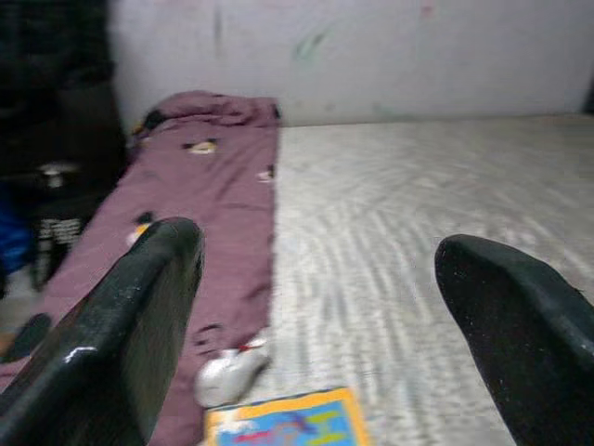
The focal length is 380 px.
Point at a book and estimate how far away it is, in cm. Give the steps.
Pixel: (325, 417)
Edge pixels: (206, 416), (361, 416)
Apparent span = 361 − 206 = 155 px
Real span ≈ 18.9 cm
Depth = focal length × real span ÷ apparent span = 380 × 18.9 ÷ 155 = 46.3 cm
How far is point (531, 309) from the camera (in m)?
0.066
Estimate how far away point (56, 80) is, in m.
0.949
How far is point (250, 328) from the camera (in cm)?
54.8
